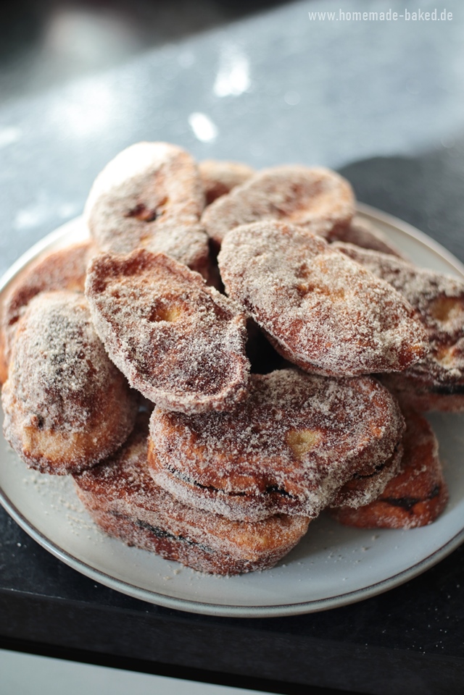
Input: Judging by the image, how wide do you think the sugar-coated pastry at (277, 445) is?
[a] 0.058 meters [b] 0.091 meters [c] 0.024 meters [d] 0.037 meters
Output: [a]
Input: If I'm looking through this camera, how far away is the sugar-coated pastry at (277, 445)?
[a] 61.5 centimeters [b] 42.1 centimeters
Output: [b]
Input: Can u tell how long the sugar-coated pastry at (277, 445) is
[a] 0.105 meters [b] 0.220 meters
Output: [a]
